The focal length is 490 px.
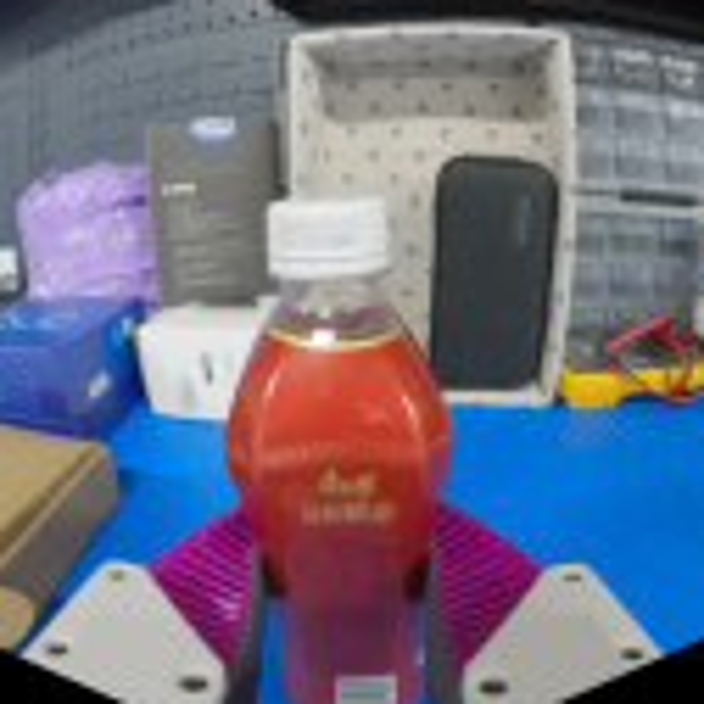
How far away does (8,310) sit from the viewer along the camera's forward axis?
0.47 m

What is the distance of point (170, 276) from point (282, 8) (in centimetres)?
37.6

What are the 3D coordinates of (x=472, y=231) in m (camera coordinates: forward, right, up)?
(0.406, 0.105, 0.103)

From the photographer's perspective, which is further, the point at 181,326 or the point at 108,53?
the point at 108,53

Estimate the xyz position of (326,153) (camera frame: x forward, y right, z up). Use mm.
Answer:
(474, -26, 203)

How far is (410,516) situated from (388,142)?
432 mm

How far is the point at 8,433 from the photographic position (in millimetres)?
314

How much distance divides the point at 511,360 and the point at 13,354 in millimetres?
460

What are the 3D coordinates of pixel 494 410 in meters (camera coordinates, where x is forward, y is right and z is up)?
(0.461, 0.138, -0.059)

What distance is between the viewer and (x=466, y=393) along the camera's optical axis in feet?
1.55

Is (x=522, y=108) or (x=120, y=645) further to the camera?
(x=522, y=108)

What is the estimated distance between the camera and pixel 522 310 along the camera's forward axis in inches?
16.63

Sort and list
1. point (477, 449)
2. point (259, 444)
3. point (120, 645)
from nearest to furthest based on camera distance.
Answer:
point (120, 645), point (259, 444), point (477, 449)

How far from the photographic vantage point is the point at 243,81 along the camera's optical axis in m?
0.63

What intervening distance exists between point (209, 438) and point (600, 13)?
71.5 centimetres

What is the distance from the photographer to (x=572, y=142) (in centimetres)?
35.5

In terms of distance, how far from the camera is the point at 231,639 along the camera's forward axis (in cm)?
8.0

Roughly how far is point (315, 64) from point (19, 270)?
0.81 m

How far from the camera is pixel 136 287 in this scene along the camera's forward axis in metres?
0.52

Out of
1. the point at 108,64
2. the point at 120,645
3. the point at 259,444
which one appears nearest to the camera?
the point at 120,645

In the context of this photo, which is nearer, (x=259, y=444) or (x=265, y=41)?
(x=259, y=444)

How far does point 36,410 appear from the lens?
38.2 centimetres

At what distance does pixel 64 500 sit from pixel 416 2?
2.245ft
